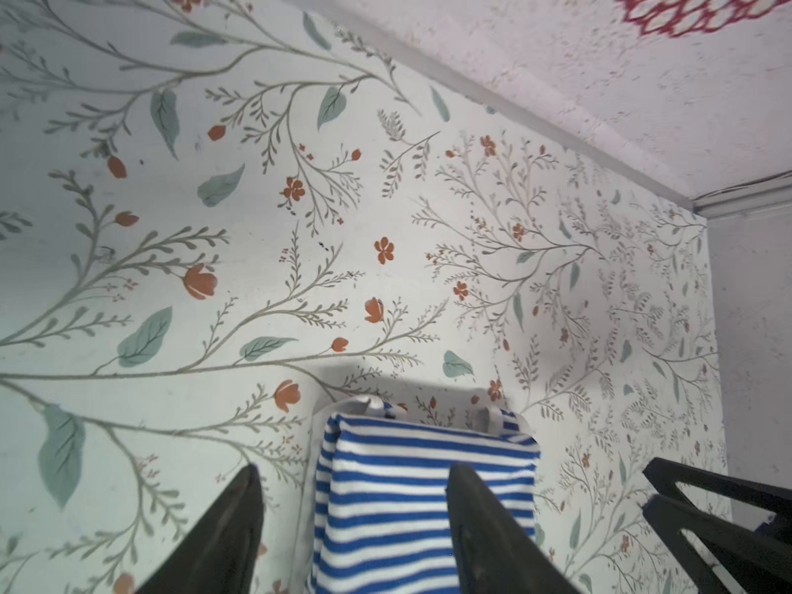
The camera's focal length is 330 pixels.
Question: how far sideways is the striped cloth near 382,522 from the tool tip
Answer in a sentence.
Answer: For the fingers to line up with the striped cloth near 382,522, the hand should shift 1.2 cm to the right.

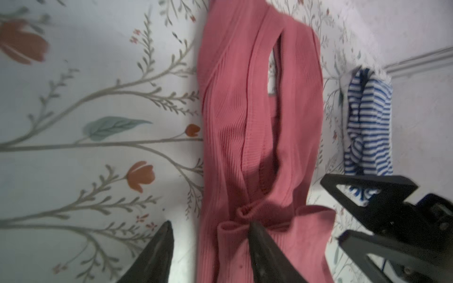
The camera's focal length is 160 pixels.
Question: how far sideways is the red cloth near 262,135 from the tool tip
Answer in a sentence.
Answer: For the fingers to line up with the red cloth near 262,135, the hand should shift 3.9 cm to the right.

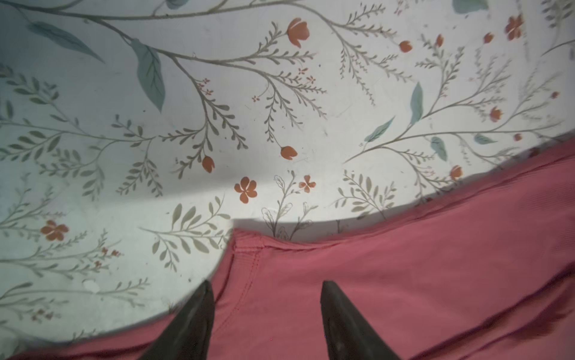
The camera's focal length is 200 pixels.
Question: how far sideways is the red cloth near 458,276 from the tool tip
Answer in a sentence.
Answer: For the fingers to line up with the red cloth near 458,276, the hand should shift 16.6 cm to the right.

